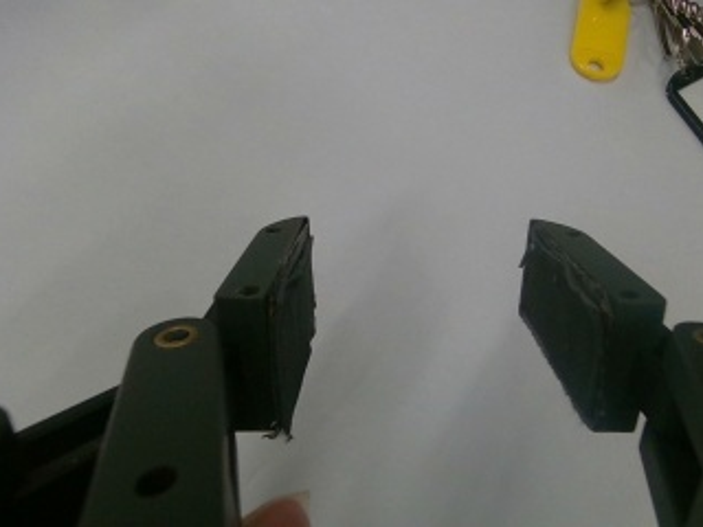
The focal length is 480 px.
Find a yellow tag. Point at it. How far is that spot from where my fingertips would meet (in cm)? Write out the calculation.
Where the fingertips would meet: pixel (410, 243), depth ≈ 10.8 cm
Yellow tag: pixel (600, 36), depth ≈ 19.6 cm
Forward = object depth − fingertip depth = 19.6 − 10.8 = 8.8 cm
Right of the fingertips ≈ 8.3 cm
Down from the fingertips ≈ -9.0 cm
Straight-line distance = √(forward² + right² + down²) = √(8.8² + 8.3² + (-9.0)²) = 15.1 cm
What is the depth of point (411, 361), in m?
0.146
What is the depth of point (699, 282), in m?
0.168
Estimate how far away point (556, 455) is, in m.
0.142
